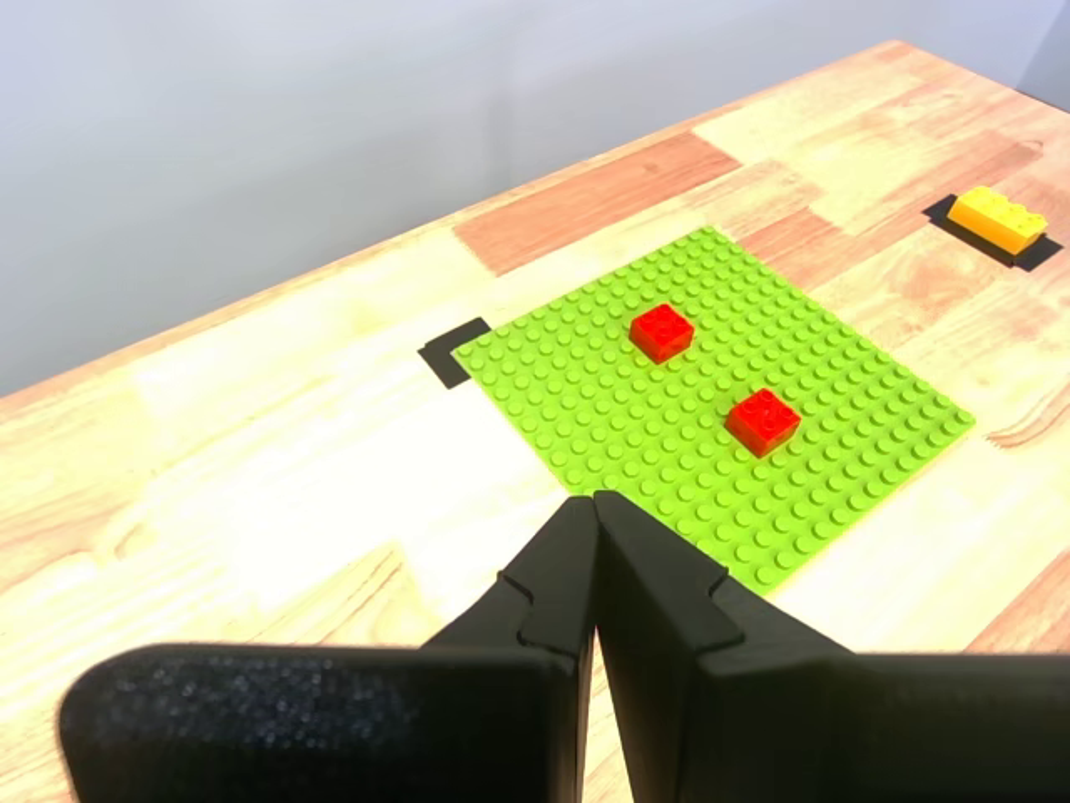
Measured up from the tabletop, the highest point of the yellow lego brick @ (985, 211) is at 0.02 m.
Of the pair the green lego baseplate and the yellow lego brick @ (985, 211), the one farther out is the yellow lego brick.
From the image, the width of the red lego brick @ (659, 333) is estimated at 0.04 m.
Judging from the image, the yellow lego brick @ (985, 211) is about 0.07 m long.
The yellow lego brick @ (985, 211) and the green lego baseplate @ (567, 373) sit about 0.40 m from each other.
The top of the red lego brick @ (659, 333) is 0.02 m above the tabletop.
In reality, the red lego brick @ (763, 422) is 0.04 m wide.
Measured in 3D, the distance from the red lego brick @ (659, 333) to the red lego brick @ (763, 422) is 0.10 m.
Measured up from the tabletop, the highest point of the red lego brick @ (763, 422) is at 0.02 m.
